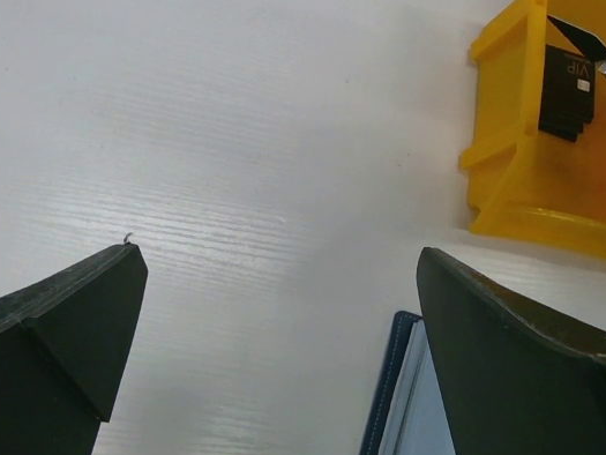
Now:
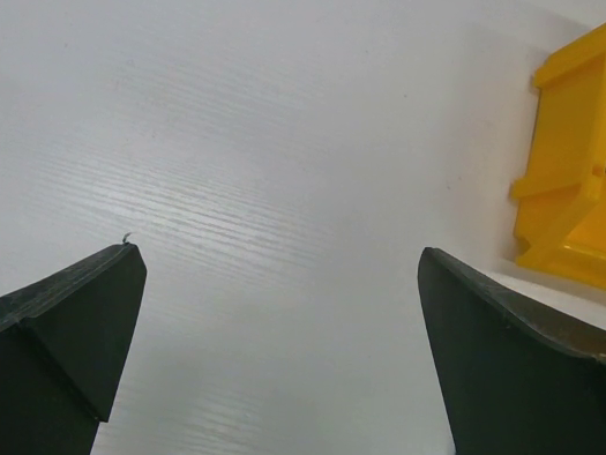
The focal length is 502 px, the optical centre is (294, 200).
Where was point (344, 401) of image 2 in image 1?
[316, 383]
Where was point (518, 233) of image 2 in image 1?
[471, 203]
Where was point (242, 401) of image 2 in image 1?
[216, 394]
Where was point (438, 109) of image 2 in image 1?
[379, 91]
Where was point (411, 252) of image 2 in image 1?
[367, 231]
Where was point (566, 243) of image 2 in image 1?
[513, 205]
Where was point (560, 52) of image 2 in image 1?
[491, 23]
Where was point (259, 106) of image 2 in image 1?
[203, 107]
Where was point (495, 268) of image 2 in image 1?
[453, 239]
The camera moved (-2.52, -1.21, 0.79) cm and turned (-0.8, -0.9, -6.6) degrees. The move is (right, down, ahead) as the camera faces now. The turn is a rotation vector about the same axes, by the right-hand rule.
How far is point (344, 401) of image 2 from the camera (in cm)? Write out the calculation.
Match in image 1: (316, 383)
Lens distortion: small
With the camera's turn undone = (316, 383) rotated by (0.8, 0.9, 6.6) degrees = (303, 377)
Disparity in x = 303 − 344 = -41 px
Pixels from centre = 303 − 294 = 9 px
Depth = (focal length × move right − pixels from centre × move ahead) ÷ disparity = (502 × (-2.52) − 9 × 0.79) ÷ (-41) = (-1265.04 − 7.11) ÷ (-41) = -1272.15 ÷ (-41) = 31.0 cm
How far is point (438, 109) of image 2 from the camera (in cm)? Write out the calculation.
Match in image 1: (379, 91)
Lens distortion: small
With the camera's turn undone = (379, 91) rotated by (0.8, 0.9, 6.6) degrees = (400, 94)
Disparity in x = 400 − 438 = -38 px
Pixels from centre = 400 − 294 = 106 px
Depth = (focal length × move right − pixels from centre × move ahead) ÷ disparity = (502 × (-2.52) − 106 × 0.79) ÷ (-38) = (-1265.04 − 83.74) ÷ (-38) = -1348.78 ÷ (-38) = 35.5 cm
